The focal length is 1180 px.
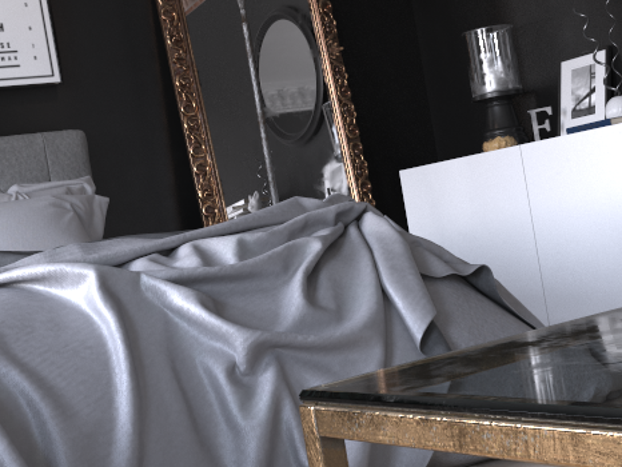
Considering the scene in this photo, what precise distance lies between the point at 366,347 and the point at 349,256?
32cm

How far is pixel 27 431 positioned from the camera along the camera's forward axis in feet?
8.36

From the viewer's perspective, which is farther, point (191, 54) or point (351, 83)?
point (351, 83)

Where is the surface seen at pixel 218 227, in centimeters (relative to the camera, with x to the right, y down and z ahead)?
(-25, -2, 328)

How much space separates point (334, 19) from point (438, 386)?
18.7 ft

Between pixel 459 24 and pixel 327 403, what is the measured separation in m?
5.63

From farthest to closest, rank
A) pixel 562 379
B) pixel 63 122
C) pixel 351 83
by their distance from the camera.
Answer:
pixel 351 83, pixel 63 122, pixel 562 379

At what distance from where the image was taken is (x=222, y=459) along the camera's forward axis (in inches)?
108

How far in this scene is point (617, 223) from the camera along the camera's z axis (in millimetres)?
4647

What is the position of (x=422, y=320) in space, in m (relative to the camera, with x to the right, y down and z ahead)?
(0.28, 0.22, 2.98)

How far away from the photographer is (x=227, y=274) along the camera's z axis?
2.95 metres

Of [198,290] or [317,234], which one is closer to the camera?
[198,290]

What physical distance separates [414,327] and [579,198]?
2054 millimetres

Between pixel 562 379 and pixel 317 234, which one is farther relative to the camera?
pixel 317 234

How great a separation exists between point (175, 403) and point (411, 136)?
13.4ft

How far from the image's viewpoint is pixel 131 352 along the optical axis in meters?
2.70

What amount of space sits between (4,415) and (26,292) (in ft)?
1.35

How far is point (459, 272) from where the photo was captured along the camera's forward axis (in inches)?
128

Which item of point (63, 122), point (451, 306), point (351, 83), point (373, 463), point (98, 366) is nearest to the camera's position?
point (98, 366)

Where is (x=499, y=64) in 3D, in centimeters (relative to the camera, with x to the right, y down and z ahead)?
(93, -83, 576)

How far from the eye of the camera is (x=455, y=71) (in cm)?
641

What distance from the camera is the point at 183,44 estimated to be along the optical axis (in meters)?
5.84

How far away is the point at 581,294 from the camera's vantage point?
4.88 meters
